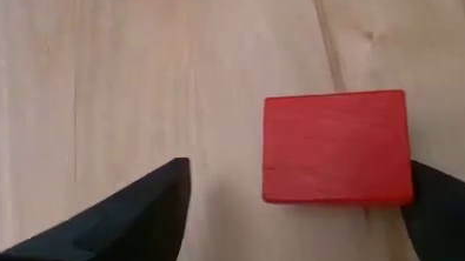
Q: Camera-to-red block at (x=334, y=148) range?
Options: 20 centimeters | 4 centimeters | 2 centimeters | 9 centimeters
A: 9 centimeters
